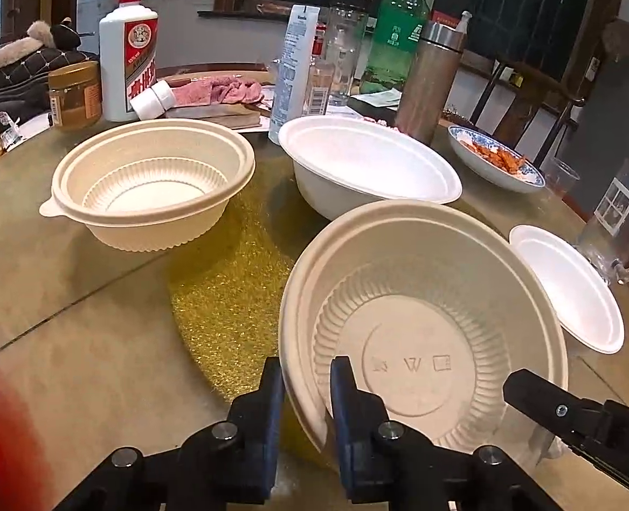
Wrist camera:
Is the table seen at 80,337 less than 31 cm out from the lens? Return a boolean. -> true
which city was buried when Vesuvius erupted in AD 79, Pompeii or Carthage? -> Pompeii was buried by the eruption of Vesuvius in AD 79.
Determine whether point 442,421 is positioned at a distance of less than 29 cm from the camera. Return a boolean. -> true
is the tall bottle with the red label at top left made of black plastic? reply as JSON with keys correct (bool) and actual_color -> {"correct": false, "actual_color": "white"}
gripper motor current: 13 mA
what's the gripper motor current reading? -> The gripper motor current reads 13 mA.
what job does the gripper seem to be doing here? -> handling disposable bowls
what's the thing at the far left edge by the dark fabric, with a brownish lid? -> a small jar
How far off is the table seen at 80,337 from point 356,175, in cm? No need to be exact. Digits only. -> 26
